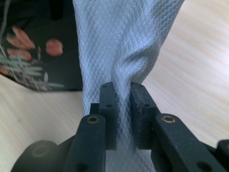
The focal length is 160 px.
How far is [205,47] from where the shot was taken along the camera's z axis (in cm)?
24.8

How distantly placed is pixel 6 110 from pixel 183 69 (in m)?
0.25

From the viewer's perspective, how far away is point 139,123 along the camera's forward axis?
0.08 m

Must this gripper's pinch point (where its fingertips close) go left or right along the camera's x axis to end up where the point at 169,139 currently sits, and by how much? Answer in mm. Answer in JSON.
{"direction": "right", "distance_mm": 17}

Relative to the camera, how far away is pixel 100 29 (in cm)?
10.6

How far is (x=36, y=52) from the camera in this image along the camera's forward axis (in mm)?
146

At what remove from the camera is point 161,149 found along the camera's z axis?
66 mm

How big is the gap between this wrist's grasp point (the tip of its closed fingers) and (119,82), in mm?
19

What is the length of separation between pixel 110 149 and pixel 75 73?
11.5cm

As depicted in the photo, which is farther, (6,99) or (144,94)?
(6,99)

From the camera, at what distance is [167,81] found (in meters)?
0.22

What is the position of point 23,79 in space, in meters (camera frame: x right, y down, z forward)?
(-0.109, -0.008, 0.180)

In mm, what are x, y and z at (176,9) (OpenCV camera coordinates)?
(38, -47, 96)

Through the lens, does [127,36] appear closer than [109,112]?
No

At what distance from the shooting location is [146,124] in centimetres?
7.5

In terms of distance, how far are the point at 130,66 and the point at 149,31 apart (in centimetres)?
2.4

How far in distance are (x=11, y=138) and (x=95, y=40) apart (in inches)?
6.48

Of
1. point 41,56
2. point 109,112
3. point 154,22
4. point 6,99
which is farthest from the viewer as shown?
point 6,99

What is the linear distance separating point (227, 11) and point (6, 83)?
38.0cm

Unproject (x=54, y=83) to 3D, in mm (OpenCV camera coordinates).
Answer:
(-75, -3, 191)

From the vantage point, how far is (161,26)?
9.8 cm

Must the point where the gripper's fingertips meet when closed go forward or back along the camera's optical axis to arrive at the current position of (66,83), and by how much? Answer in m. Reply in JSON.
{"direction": "forward", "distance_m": 0.079}

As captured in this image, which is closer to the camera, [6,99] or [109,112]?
[109,112]

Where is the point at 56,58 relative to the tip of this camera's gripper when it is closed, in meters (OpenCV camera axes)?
(-0.062, -0.034, 0.041)

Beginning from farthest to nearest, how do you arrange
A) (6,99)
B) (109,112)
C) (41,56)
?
(6,99) > (41,56) > (109,112)

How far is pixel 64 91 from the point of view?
20.9cm

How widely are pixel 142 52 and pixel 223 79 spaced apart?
7.41 inches
